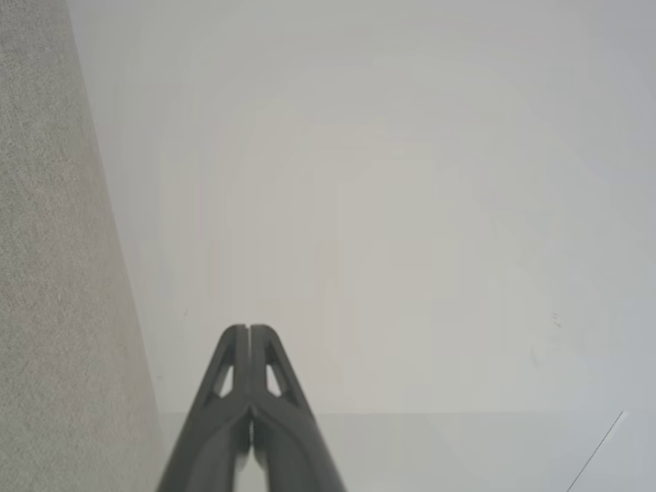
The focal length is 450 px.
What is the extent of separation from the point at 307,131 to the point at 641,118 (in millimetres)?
341

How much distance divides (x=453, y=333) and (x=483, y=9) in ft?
1.379

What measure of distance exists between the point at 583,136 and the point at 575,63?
80mm

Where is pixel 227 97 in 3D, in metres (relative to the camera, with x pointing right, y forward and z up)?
(-0.111, 0.483, 0.164)

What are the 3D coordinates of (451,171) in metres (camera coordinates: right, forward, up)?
(0.137, 0.540, 0.085)

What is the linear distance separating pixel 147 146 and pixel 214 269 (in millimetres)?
192

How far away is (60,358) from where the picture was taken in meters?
0.253

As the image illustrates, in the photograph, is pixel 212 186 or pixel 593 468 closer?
pixel 212 186

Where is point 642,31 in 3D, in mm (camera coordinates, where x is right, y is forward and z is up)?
(286, 452, 197)

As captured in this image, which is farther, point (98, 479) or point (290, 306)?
point (290, 306)

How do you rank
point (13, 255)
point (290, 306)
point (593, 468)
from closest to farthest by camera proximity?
point (13, 255)
point (290, 306)
point (593, 468)

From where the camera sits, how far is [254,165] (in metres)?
0.527

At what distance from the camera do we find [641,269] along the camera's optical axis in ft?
2.032

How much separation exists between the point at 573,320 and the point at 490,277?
0.483 feet

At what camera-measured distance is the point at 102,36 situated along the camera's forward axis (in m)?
0.440

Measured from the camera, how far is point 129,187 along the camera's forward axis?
1.746 feet

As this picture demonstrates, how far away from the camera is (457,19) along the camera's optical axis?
45.3 centimetres

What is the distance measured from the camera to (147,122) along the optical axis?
19.31 inches

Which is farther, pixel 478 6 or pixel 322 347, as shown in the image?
pixel 322 347

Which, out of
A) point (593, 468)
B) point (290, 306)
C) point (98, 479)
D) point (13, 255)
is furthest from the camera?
point (593, 468)

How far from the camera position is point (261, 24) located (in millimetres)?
446

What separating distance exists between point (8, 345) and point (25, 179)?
0.308 ft

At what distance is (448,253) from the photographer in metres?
0.600
